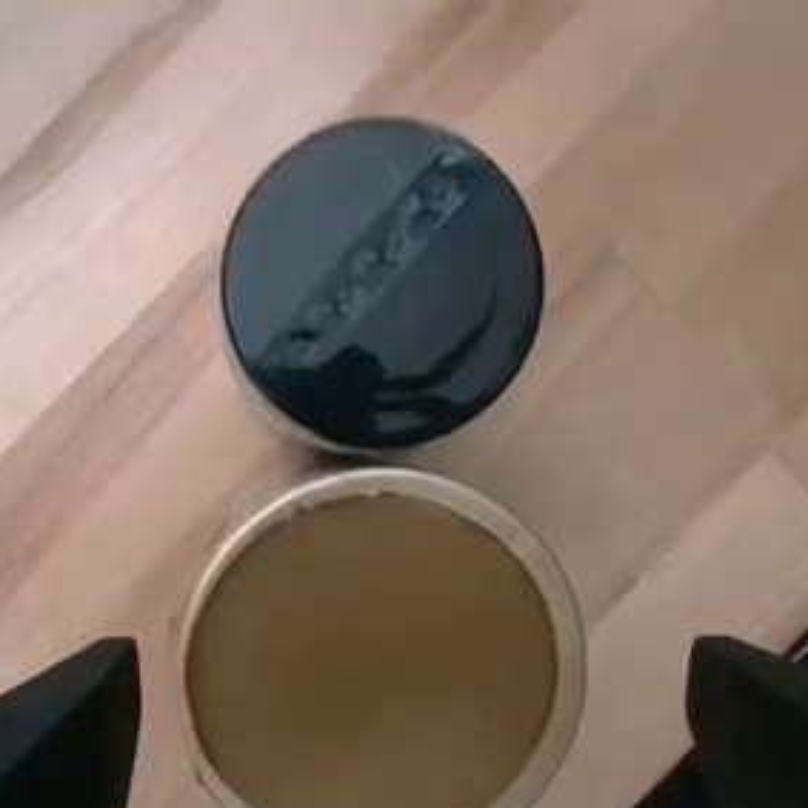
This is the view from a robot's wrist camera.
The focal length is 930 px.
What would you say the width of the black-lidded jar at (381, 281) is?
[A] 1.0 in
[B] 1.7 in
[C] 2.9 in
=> [B] 1.7 in
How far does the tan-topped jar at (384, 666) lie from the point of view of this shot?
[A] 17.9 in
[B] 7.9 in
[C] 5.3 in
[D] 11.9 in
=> [C] 5.3 in
